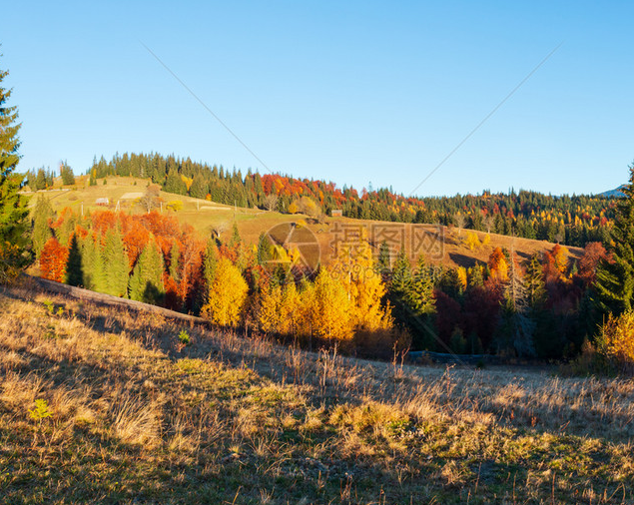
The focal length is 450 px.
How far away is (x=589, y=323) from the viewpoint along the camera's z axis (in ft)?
164

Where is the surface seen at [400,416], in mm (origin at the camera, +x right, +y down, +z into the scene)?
(1600, 3107, 8319)

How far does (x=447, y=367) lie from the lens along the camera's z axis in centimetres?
1436

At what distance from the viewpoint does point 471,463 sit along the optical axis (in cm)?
680

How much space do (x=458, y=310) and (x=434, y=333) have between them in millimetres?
15052

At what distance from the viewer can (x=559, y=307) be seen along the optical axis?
75.0 meters

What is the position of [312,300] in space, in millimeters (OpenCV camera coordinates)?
(-357, 4746, 43477)

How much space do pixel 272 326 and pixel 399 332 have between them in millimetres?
18093

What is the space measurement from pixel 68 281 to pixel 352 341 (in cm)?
6113

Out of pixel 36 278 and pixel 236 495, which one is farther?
pixel 36 278

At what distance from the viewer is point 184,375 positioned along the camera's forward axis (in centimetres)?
1040

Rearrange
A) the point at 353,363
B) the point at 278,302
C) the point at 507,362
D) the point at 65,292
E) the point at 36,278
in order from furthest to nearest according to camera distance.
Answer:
1. the point at 507,362
2. the point at 278,302
3. the point at 36,278
4. the point at 65,292
5. the point at 353,363

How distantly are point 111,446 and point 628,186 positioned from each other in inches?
1835

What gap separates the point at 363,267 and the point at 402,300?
17228mm

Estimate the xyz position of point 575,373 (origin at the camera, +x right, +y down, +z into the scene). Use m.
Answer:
(21.42, 10.07, 35.31)

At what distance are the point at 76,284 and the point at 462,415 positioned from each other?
84.3 meters

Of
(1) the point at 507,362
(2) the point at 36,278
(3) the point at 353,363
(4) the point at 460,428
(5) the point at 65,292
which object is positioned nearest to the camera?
(4) the point at 460,428

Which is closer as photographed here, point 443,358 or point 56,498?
point 56,498

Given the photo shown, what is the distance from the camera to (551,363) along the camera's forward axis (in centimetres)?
5422

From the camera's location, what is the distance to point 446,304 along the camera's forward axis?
72390 mm

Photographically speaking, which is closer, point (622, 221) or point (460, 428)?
point (460, 428)

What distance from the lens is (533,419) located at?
8.67 metres

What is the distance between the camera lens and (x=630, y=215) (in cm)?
3934
